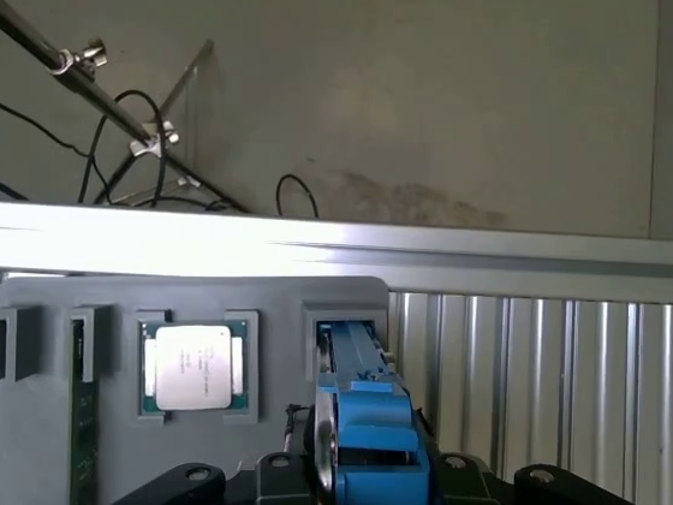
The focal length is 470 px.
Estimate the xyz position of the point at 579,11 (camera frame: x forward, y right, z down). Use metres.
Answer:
(1.202, 0.617, -0.612)

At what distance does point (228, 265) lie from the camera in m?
0.258

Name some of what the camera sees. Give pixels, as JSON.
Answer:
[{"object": "disk", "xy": [356, 364]}]

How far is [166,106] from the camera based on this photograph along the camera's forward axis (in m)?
0.779

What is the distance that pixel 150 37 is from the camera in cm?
107.8

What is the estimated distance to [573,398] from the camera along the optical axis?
0.282m

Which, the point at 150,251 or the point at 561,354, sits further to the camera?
the point at 561,354

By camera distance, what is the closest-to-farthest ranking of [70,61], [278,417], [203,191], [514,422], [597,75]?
1. [278,417]
2. [514,422]
3. [70,61]
4. [203,191]
5. [597,75]

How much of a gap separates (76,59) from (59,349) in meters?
0.306

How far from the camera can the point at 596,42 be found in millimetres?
1202

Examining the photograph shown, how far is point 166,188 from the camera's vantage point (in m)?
0.999

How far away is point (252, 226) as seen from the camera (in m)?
0.261

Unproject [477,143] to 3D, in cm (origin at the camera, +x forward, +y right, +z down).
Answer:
(115.3, 34.1, -26.4)

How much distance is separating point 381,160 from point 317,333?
96.3 cm

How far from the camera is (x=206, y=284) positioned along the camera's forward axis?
252mm

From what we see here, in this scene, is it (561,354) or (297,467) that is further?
(561,354)

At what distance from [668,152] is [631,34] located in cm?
32.3

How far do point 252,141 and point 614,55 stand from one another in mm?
936
